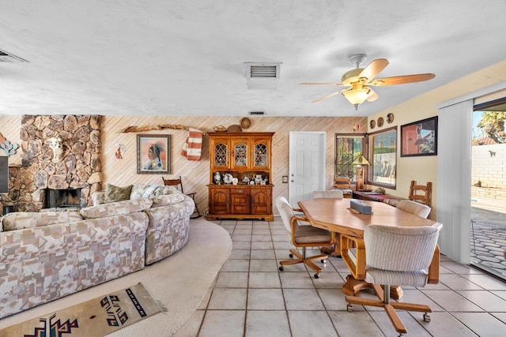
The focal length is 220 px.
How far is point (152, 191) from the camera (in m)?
4.352
